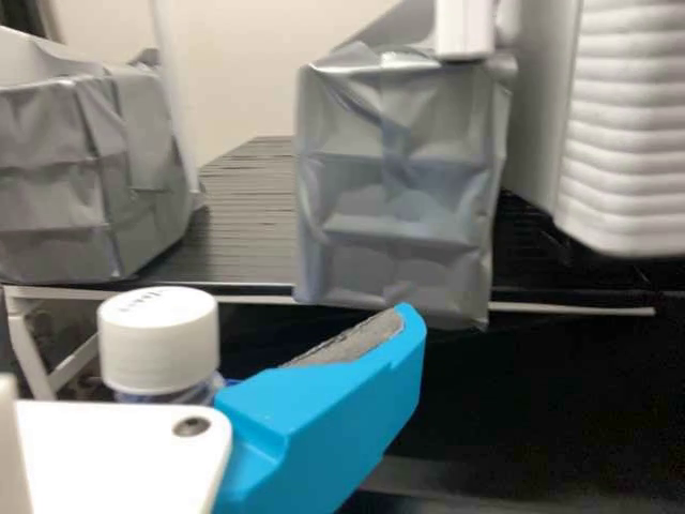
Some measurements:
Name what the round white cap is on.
A bottle
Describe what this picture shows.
A blue gripper finger with a grey pad is beside a white-capped bottle, with silver-wrapped blocky objects and a ribbed white object behind it.
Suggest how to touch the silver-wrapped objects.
Gently, without tearing the wrapping
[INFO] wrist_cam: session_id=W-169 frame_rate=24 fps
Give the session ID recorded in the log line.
The session ID is W-169.
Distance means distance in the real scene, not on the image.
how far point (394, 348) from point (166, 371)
~0.097 m
